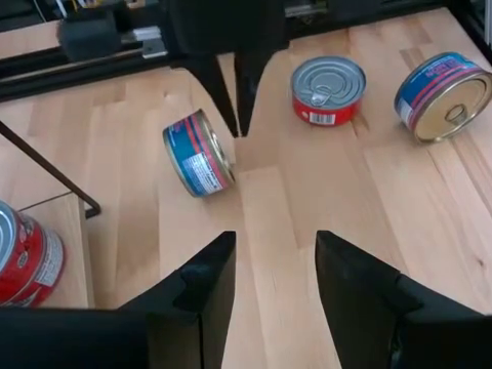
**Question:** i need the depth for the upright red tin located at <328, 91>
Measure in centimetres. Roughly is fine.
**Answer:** 38 centimetres

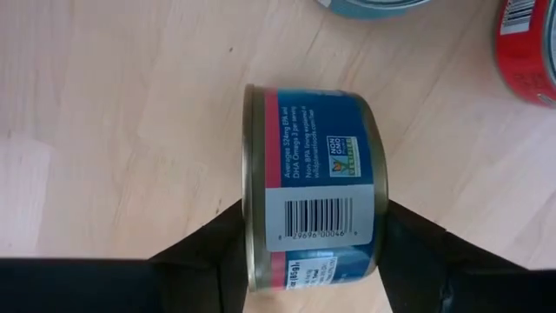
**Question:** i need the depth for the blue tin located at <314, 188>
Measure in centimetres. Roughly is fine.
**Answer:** 8 centimetres

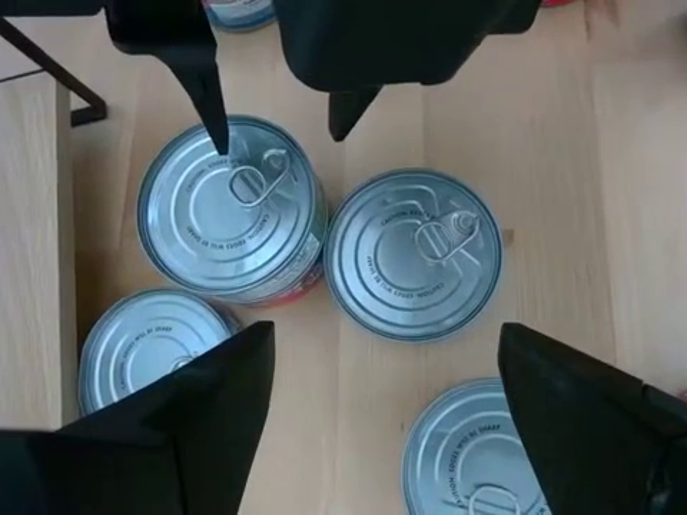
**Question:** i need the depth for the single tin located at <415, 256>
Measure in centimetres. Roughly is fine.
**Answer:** 23 centimetres

